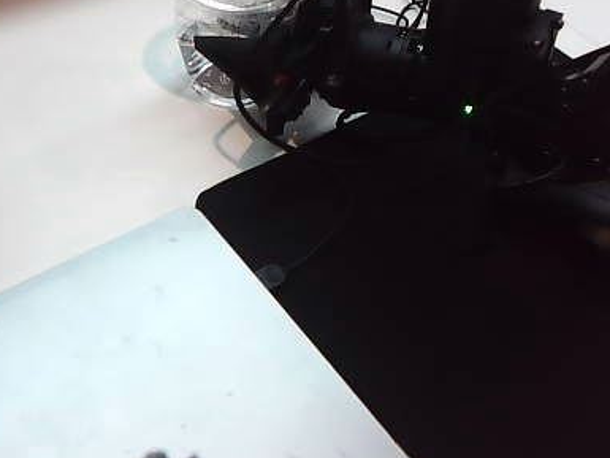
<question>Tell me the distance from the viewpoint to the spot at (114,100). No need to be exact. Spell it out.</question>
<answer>Five hundred fourteen millimetres</answer>
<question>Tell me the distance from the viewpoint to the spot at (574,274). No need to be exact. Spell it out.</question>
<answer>Four hundred seventy-five millimetres</answer>
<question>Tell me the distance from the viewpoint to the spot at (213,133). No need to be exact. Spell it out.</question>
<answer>Five hundred eight millimetres</answer>
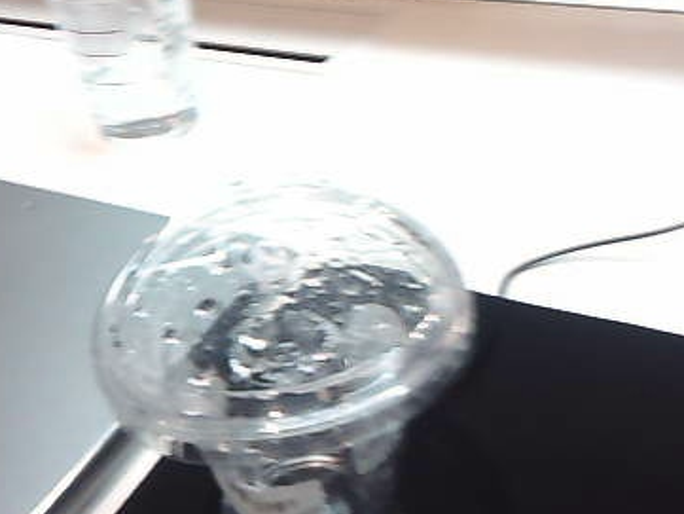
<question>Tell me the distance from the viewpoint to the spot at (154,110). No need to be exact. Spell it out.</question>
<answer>Five hundred five millimetres</answer>
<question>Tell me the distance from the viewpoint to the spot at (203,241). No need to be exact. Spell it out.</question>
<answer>Two hundred twenty-seven millimetres</answer>
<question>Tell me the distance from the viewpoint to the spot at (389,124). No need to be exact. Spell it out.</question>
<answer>Five hundred nine millimetres</answer>
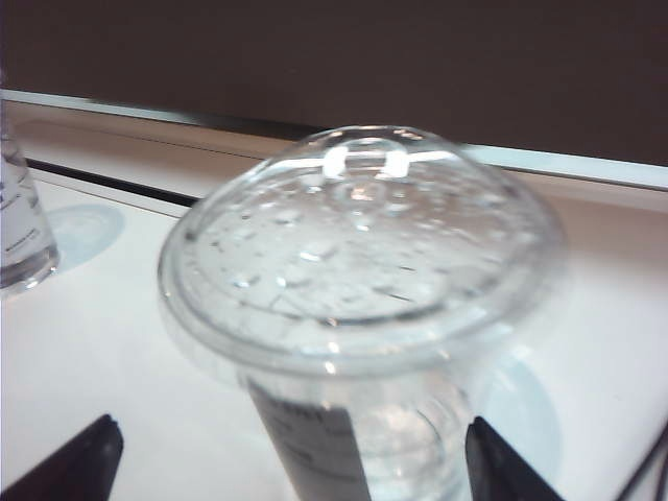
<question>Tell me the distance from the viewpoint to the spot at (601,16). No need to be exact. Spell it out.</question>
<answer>Two hundred seventy-five millimetres</answer>
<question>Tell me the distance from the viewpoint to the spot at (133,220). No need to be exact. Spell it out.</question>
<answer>Three hundred fifty-five millimetres</answer>
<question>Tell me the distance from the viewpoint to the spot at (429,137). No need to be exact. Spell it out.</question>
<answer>Three hundred seventy-six millimetres</answer>
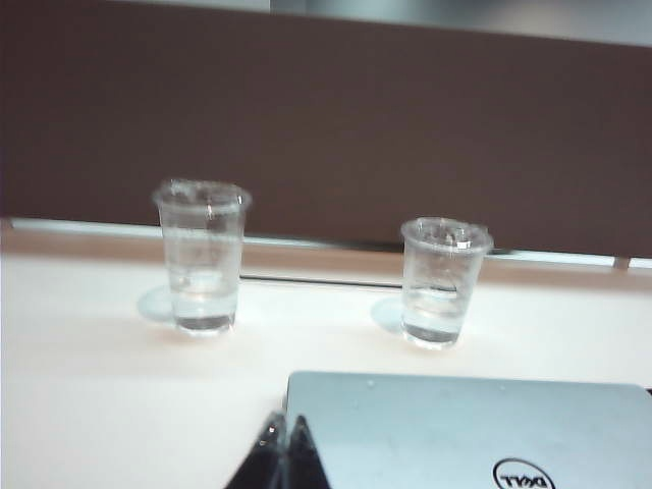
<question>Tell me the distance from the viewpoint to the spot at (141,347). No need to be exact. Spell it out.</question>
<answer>Four hundred sixty-three millimetres</answer>
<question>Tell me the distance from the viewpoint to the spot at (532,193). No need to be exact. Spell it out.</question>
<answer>Seven hundred twenty-three millimetres</answer>
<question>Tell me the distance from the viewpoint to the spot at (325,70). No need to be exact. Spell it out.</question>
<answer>Six hundred forty-eight millimetres</answer>
